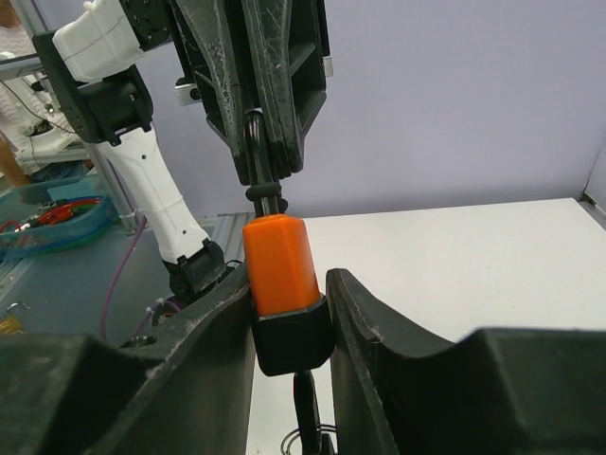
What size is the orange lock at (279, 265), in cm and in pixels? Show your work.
Physical span: about 2.9 cm
Edges: (269, 216), (290, 311)
Apparent span = sqrt((290 - 269)^2 + (311 - 216)^2) = 97 px
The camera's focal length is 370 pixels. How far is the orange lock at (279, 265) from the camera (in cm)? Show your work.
Distance from the camera = focal length * physical span / apparent span = 370 * 2.9 / 97 = 11.1 cm
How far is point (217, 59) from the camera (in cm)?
11.9
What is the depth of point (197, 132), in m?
0.77
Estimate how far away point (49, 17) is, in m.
0.65
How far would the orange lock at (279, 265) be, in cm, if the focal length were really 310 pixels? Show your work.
Distance from the camera = focal length * physical span / apparent span = 310 * 2.9 / 97 = 9.3 cm
